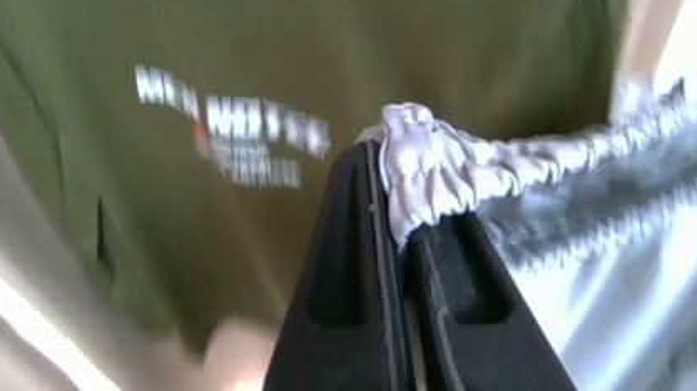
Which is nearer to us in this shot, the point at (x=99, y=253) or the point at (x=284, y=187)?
The point at (x=284, y=187)
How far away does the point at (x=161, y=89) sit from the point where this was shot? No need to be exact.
40 cm
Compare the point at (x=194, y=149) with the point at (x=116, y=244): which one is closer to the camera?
The point at (x=194, y=149)
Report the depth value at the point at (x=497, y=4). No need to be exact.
27 cm
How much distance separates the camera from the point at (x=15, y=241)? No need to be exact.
52 cm
